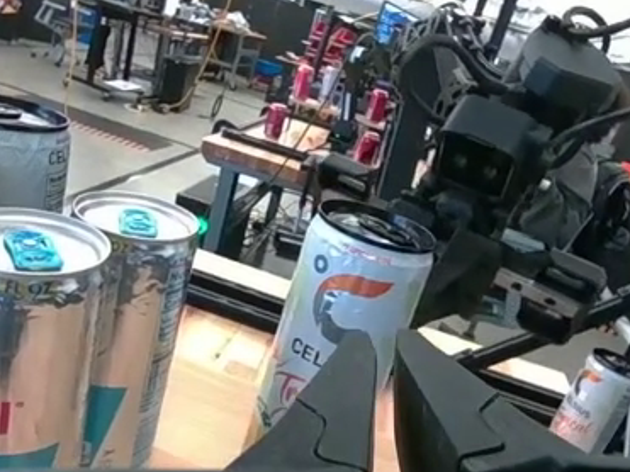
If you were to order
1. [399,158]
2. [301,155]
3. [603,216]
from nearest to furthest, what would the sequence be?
1. [399,158]
2. [301,155]
3. [603,216]

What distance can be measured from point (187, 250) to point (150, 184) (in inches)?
143.77

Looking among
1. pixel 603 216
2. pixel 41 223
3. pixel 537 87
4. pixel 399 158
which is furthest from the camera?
pixel 603 216

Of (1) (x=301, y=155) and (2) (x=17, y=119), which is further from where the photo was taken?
(1) (x=301, y=155)

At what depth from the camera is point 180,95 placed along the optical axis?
5.734 metres

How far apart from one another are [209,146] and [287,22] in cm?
405.1

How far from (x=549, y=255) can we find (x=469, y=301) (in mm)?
53

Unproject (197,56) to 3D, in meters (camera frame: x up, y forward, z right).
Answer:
(1.786, 5.612, -1.170)

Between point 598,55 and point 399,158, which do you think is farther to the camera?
point 399,158

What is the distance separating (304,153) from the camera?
189.3cm

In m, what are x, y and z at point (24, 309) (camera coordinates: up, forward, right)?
(-0.023, 0.172, -0.091)

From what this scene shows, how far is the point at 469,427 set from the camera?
6.5 cm

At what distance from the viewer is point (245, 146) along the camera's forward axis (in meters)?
1.845

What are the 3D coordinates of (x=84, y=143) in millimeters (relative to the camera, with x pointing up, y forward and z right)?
(681, 4135, -1710)

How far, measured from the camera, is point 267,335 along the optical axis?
0.735m

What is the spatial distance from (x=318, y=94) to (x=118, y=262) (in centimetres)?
211.5

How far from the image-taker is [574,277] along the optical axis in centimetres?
31.3

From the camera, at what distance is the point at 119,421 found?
0.242m

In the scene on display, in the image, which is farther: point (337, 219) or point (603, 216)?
point (603, 216)

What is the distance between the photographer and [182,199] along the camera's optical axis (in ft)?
7.713

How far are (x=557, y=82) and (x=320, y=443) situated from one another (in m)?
0.312

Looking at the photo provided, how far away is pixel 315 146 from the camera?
77.87 inches

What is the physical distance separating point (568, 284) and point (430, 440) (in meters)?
0.282
